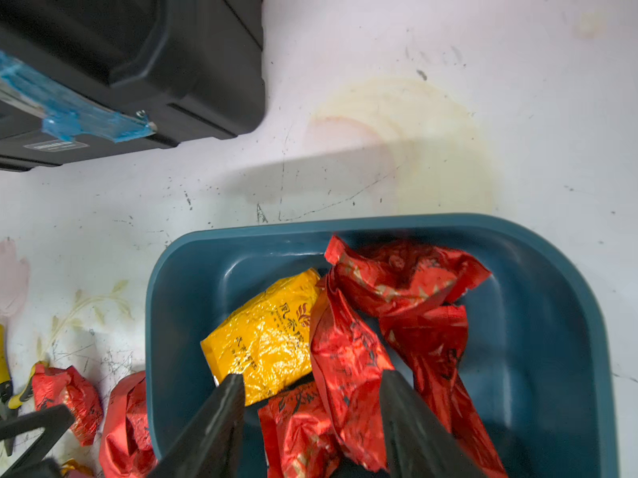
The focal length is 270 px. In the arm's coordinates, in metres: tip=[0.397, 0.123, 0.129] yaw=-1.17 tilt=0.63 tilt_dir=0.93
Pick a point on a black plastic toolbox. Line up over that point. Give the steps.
Black plastic toolbox: pixel (166, 58)
Going straight down, the gripper lands at: (341, 346)
Gap right in the picture ≈ -0.072 m
Gap up in the picture ≈ 0.129 m
Picture right, in the arm's axes = (cos(yaw), sin(yaw)) = (cos(-1.17), sin(-1.17)) = (0.390, -0.921)
Picture up, in the arm's axes = (-sin(yaw), cos(yaw)) = (0.921, 0.390)
Move = gap right × picture right + gap up × picture up = -0.072 × (0.390, -0.921) + 0.129 × (0.921, 0.390) = (0.091, 0.117) m
Goal = tip + move = (0.397, 0.123) + (0.091, 0.117) = (0.488, 0.240) m
Length of the move = √(0.091² + 0.117²) = 0.148 m
Lined up already (within 0.02 m)? 0.148 ≥ 0.02, so no
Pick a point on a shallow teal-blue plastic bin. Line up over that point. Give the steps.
Shallow teal-blue plastic bin: pixel (535, 371)
Going straight down, the gripper lands at: (341, 346)
Gap right in the picture ≈ 0.099 m
Gap up in the picture ≈ -0.016 m
Picture right, in the arm's axes = (cos(yaw), sin(yaw)) = (cos(-1.17), sin(-1.17)) = (0.390, -0.921)
Picture up, in the arm's axes = (-sin(yaw), cos(yaw)) = (0.921, 0.390)
Move = gap right × picture right + gap up × picture up = 0.099 × (0.390, -0.921) + (-0.016) × (0.921, 0.390) = (0.024, -0.097) m
Goal = tip + move = (0.397, 0.123) + (0.024, -0.097) = (0.421, 0.026) m
Length of the move = √(0.024² + (-0.097)²) = 0.100 m
Lined up already (within 0.02 m)? 0.100 ≥ 0.02, so no
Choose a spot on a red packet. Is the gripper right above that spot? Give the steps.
Red packet: pixel (296, 424)
Going straight down, the gripper lands at: (341, 346)
Gap right in the picture ≈ -0.036 m
Gap up in the picture ≈ -0.057 m
Picture right, in the arm's axes = (cos(yaw), sin(yaw)) = (cos(-1.17), sin(-1.17)) = (0.390, -0.921)
Picture up, in the arm's axes = (-sin(yaw), cos(yaw)) = (0.921, 0.390)
Move = gap right × picture right + gap up × picture up = -0.036 × (0.390, -0.921) + (-0.057) × (0.921, 0.390) = (-0.067, 0.011) m
Goal = tip + move = (0.397, 0.123) + (-0.067, 0.011) = (0.330, 0.134) m
Length of the move = √((-0.067)² + 0.011²) = 0.068 m
Lined up (within 0.02 m)? 0.068 ≥ 0.02, so no
